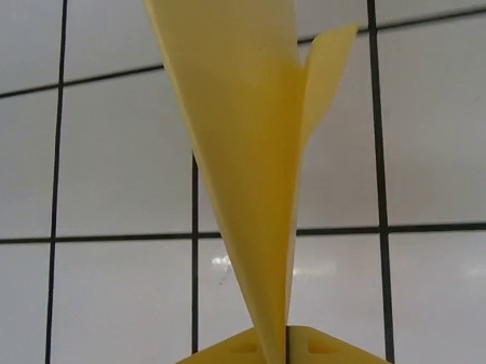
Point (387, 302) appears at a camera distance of 190 millimeters.
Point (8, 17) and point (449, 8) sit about 292 millimeters from each other.
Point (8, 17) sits 318 millimeters from the camera.
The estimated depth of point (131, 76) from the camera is 267 millimeters.
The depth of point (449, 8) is 198 millimeters.
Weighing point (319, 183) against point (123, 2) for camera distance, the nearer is point (319, 183).
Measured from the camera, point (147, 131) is 257 millimeters away.
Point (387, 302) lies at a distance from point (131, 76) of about 195 millimeters.
